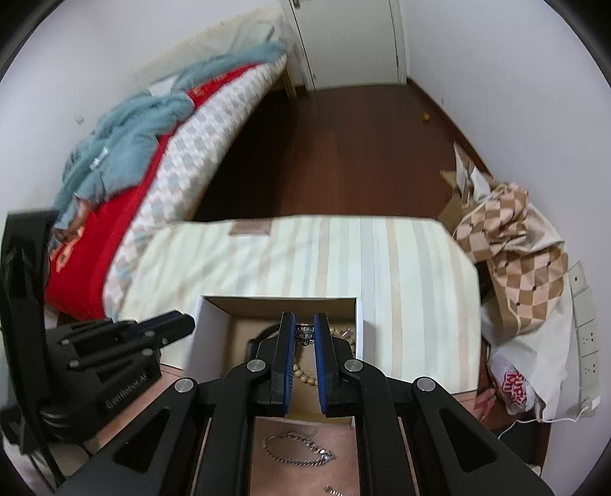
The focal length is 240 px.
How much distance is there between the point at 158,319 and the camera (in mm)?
156

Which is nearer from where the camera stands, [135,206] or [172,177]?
[135,206]

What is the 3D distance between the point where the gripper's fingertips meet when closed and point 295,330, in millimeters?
14

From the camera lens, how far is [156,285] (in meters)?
0.364

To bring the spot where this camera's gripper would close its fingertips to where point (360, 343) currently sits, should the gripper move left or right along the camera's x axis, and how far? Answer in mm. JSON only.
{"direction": "right", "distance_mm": 48}

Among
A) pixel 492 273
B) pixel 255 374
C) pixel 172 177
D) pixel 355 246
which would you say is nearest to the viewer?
pixel 255 374

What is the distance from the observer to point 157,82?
140.6 cm

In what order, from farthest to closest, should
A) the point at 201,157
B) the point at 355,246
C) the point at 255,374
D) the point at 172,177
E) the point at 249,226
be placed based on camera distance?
the point at 201,157 > the point at 172,177 > the point at 249,226 > the point at 355,246 > the point at 255,374

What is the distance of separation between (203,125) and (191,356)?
74.0cm

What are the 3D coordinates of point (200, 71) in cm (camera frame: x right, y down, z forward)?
(-78.5, -142.2, 123.1)

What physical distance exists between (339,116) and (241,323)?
1520 millimetres

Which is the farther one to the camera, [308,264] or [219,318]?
[308,264]

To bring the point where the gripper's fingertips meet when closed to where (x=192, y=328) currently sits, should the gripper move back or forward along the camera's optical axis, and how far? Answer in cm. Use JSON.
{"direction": "forward", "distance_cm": 4.6}

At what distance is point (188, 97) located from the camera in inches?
27.40

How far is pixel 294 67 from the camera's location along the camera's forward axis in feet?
5.059

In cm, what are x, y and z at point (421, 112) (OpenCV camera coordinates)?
(81.2, -101.5, 124.5)

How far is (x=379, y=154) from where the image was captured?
1.084 meters

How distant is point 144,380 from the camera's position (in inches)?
3.70

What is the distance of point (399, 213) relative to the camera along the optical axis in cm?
88.0

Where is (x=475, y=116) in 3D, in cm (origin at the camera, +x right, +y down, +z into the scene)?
(83.9, -69.7, 76.0)

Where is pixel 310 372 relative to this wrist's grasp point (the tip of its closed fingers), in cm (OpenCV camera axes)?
(0.7, 9.3, 11.8)

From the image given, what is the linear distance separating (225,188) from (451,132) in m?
1.381

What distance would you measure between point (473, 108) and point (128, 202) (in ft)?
4.720

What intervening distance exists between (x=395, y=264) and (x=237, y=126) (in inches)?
30.25

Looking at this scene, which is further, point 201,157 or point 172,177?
point 201,157

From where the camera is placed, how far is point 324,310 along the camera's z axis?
0.245 m

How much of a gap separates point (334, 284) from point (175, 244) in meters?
0.312
